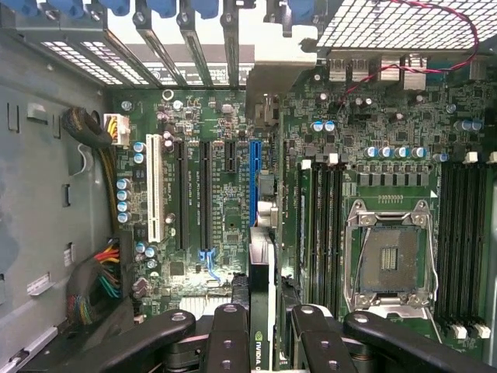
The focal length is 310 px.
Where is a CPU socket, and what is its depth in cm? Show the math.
Pixel: (389, 264)
Endpoints: (389, 312), (392, 211)
Apparent size = √((392 - 389)² + (312 - 211)²) = 101 px
Actual size ≈ 8.6 cm
Depth = focal length · actual size / apparent size = 310 · 8.6 / 101 = 26.4 cm
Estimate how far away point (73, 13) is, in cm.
13.5
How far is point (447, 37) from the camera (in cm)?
19.7
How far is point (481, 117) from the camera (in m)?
0.26
